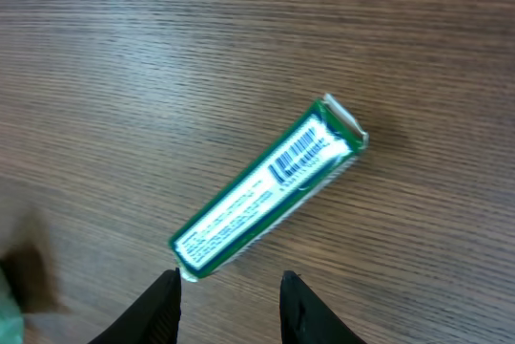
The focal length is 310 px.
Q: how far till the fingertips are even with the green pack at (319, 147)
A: Approx. 33 millimeters.
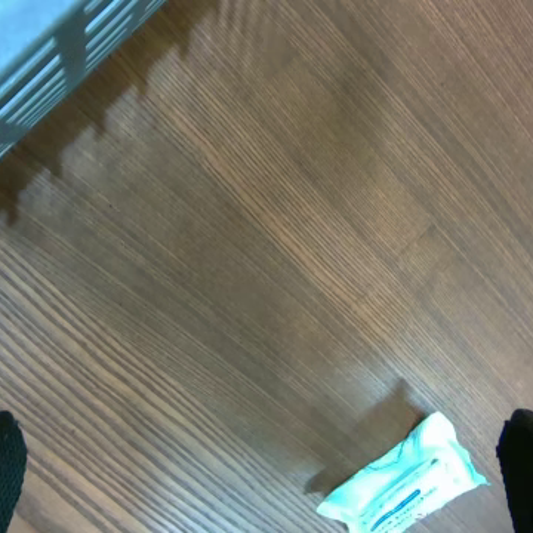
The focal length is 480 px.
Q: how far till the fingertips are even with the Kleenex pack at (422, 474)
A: Approx. 205 millimeters.
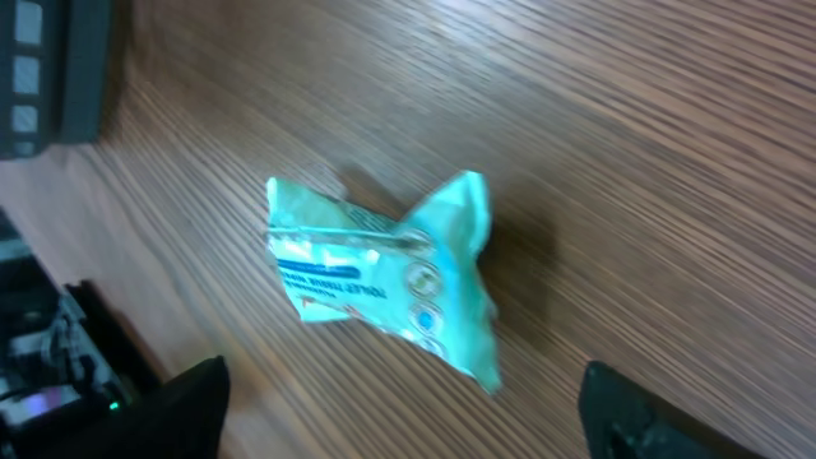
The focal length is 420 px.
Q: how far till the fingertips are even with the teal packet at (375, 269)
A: Approx. 66 millimeters.
